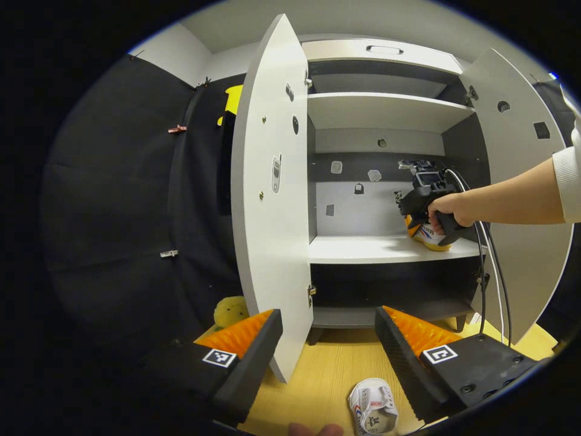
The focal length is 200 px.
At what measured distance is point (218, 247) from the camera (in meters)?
0.898

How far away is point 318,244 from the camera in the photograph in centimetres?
53.4

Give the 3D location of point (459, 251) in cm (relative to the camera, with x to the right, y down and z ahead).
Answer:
(39.1, 9.0, 32.2)

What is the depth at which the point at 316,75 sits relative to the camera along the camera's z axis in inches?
18.52

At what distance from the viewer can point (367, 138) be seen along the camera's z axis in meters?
0.593

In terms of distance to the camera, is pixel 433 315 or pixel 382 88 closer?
pixel 433 315

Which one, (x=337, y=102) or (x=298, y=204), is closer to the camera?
(x=298, y=204)

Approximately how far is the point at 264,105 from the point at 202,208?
80.8cm

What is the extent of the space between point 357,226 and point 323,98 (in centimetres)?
47.9

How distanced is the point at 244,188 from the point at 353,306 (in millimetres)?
483

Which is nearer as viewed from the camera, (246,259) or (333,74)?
(246,259)

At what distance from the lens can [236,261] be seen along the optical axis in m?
0.904

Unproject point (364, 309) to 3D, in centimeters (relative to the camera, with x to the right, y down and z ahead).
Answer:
(19.3, 28.9, 44.9)

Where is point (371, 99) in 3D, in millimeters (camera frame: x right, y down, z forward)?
(194, -353, 381)

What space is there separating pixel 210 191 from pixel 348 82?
2.594 feet

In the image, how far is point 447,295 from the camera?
1.294 feet

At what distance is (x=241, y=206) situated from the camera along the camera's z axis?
0.173m

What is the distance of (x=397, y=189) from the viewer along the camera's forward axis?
585 mm

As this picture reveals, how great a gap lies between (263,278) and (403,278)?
1.988 ft

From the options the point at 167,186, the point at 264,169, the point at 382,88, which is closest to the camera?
the point at 264,169

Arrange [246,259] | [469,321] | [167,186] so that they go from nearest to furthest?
1. [246,259]
2. [469,321]
3. [167,186]

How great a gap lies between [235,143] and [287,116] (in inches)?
5.96

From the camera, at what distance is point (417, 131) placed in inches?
20.79
